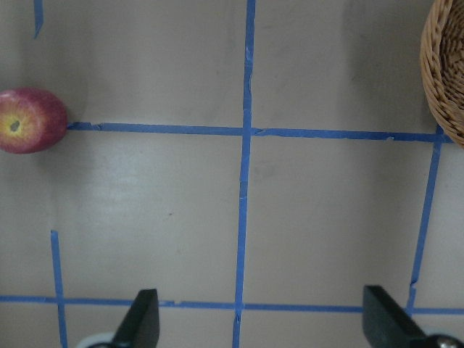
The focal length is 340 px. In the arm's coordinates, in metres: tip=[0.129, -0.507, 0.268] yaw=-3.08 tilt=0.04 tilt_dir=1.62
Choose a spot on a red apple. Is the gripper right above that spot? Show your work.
Red apple: at (32, 114)
Going straight down, the gripper lands at: (243, 187)
Offset right in the picture ~ -0.220 m
Offset up in the picture ~ 0.096 m
Picture right, in the arm's axes = (cos(yaw), sin(yaw)) = (cos(-3.08), sin(-3.08)) = (-0.998, -0.062)
Picture up, in the arm's axes = (-sin(yaw), cos(yaw)) = (0.062, -0.998)
Move = offset right * picture right + offset up * picture up = -0.220 * (-0.998, -0.062) + 0.096 * (0.062, -0.998) = (0.226, -0.082) m
Target = tip + move = (0.129, -0.507) + (0.226, -0.082) = (0.355, -0.589) m
Length of the move = sqrt(0.226**2 + (-0.082)**2) = 0.240 m
Lined up (within 0.02 m)? 0.240 >= 0.02, so no
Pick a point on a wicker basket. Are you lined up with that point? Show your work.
Wicker basket: at (446, 68)
Going straight down, the gripper lands at: (243, 187)
Offset right in the picture ~ 0.234 m
Offset up in the picture ~ 0.136 m
Picture right, in the arm's axes = (cos(yaw), sin(yaw)) = (cos(-3.08), sin(-3.08)) = (-0.998, -0.062)
Picture up, in the arm's axes = (-sin(yaw), cos(yaw)) = (0.062, -0.998)
Move = offset right * picture right + offset up * picture up = 0.234 * (-0.998, -0.062) + 0.136 * (0.062, -0.998) = (-0.225, -0.150) m
Target = tip + move = (0.129, -0.507) + (-0.225, -0.150) = (-0.096, -0.657) m
Length of the move = sqrt((-0.225)**2 + (-0.150)**2) = 0.270 m
Lined up (within 0.02 m)? 0.270 >= 0.02, so no
